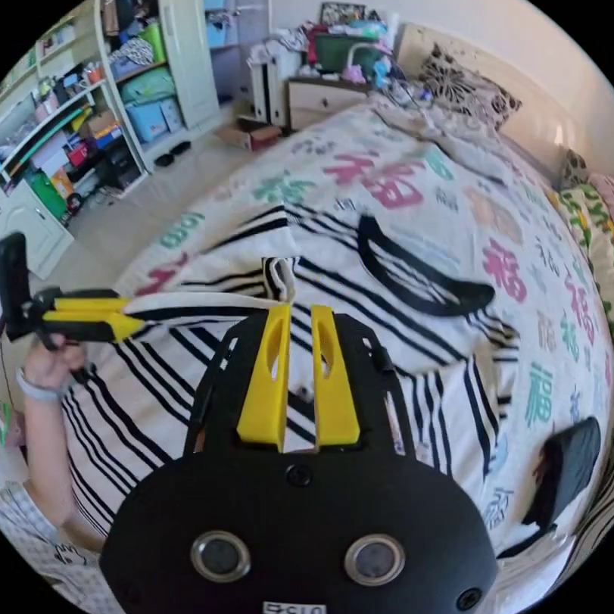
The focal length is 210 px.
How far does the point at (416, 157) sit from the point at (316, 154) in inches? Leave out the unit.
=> 9.8
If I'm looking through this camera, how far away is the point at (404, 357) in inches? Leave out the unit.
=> 8.6
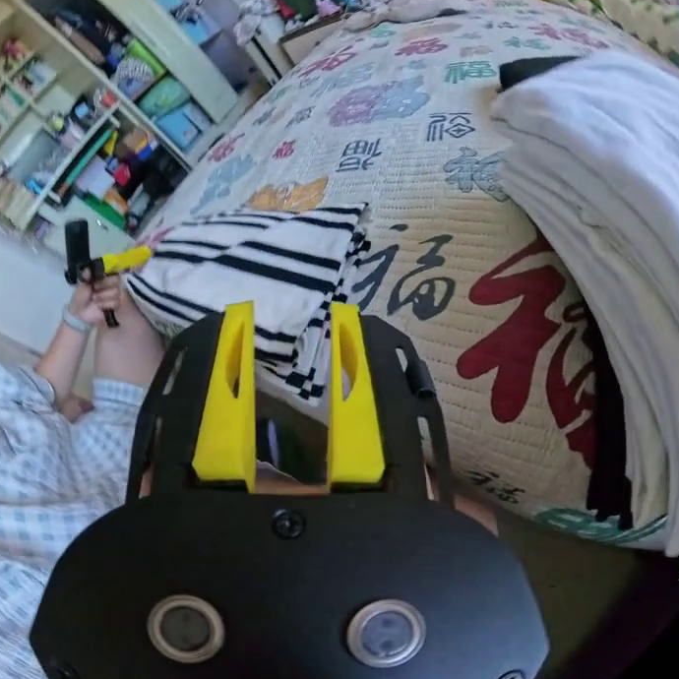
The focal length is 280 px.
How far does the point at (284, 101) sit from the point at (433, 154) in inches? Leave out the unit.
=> 20.0
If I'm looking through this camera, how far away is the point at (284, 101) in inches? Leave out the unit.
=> 20.4
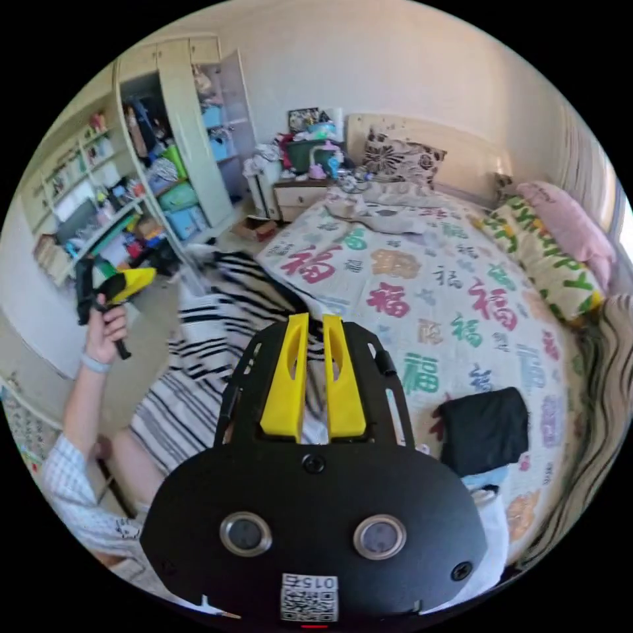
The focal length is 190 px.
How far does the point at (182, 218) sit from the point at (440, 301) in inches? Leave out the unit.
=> 90.1
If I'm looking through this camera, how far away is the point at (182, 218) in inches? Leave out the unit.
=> 58.6
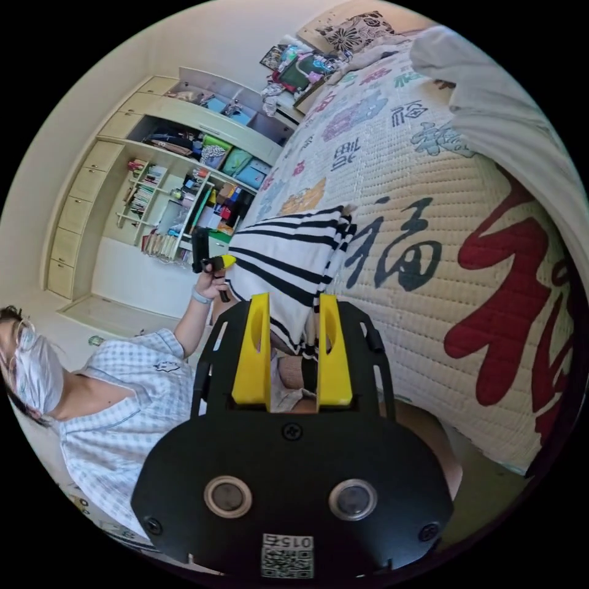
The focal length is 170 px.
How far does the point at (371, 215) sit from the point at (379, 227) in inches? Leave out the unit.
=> 0.8
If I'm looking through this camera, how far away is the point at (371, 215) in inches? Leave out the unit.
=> 6.1
